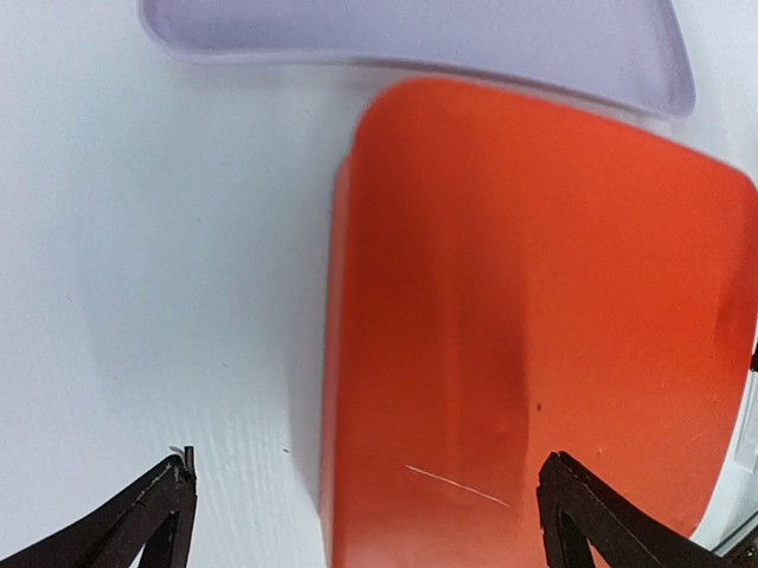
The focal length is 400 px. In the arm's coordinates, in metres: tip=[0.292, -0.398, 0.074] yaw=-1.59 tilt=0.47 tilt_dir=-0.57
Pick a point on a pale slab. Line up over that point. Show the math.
Pale slab: pixel (416, 36)
Spot straight below the gripper: (327, 405)
Offset right in the image ≈ 0.038 m
Offset up in the image ≈ 0.155 m
Image right, in the arm's axes = (cos(yaw), sin(yaw)) = (cos(-1.59), sin(-1.59)) = (-0.019, -1.000)
Image up, in the arm's axes = (-sin(yaw), cos(yaw)) = (1.000, -0.019)
Move = offset right × image right + offset up × image up = 0.038 × (-0.019, -1.000) + 0.155 × (1.000, -0.019) = (0.154, -0.041) m
Target = tip + move = (0.292, -0.398) + (0.154, -0.041) = (0.446, -0.439) m
Distance to move = √(0.154² + (-0.041)²) = 0.159 m
Already lined up (within 0.02 m)? 0.159 ≥ 0.02, so no
